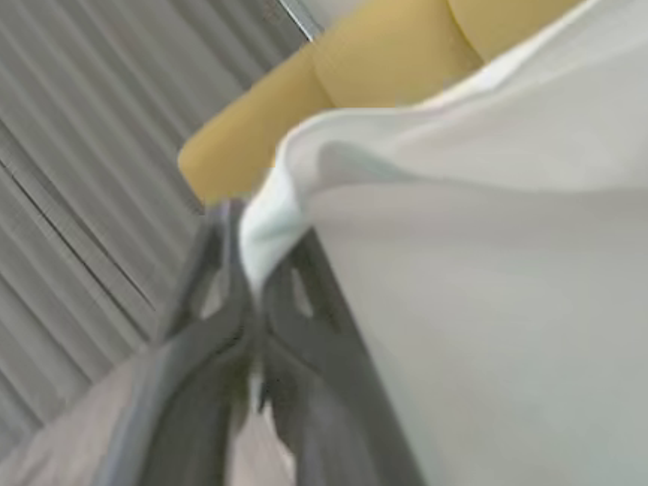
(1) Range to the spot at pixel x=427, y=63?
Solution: about 1.79 m
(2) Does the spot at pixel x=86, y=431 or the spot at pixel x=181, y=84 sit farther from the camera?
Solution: the spot at pixel x=181, y=84
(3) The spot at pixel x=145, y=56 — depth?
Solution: about 3.43 m
